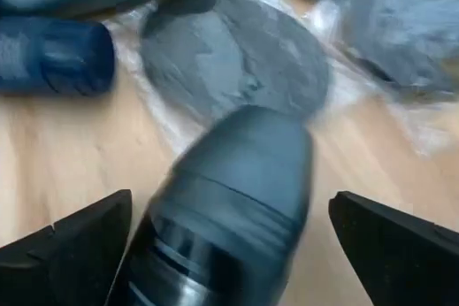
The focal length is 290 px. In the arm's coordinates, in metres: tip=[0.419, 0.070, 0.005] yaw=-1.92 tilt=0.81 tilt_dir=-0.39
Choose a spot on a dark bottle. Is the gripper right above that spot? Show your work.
Dark bottle: pixel (227, 212)
Where the gripper would land: (230, 203)
Offset right in the image ≈ -0.005 m
Offset up in the image ≈ -0.010 m
Image right, in the arm's axes = (cos(yaw), sin(yaw)) = (cos(-1.92), sin(-1.92)) = (-0.342, -0.940)
Image up, in the arm's axes = (-sin(yaw), cos(yaw)) = (0.940, -0.342)
Move = offset right × image right + offset up × image up = -0.005 × (-0.342, -0.940) + (-0.010) × (0.940, -0.342) = (-0.008, 0.008) m
Goal = tip + move = (0.419, 0.070) + (-0.008, 0.008) = (0.411, 0.078) m
Length of the move = √((-0.008)² + 0.008²) = 0.011 m
Lined up (within 0.02 m)? 0.011 < 0.02, so yes
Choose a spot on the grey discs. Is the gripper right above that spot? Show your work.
Grey discs: pixel (236, 57)
Where the gripper would land: (230, 203)
Offset right in the image ≈ 0.005 m
Offset up in the image ≈ 0.069 m
Image right, in the arm's axes = (cos(yaw), sin(yaw)) = (cos(-1.92), sin(-1.92)) = (-0.342, -0.940)
Image up, in the arm's axes = (-sin(yaw), cos(yaw)) = (0.940, -0.342)
Move = offset right × image right + offset up × image up = 0.005 × (-0.342, -0.940) + 0.069 × (0.940, -0.342) = (0.063, -0.028) m
Goal = tip + move = (0.419, 0.070) + (0.063, -0.028) = (0.482, 0.042) m
Length of the move = √(0.063² + (-0.028)²) = 0.069 m
Lined up (within 0.02 m)? 0.069 ≥ 0.02, so no
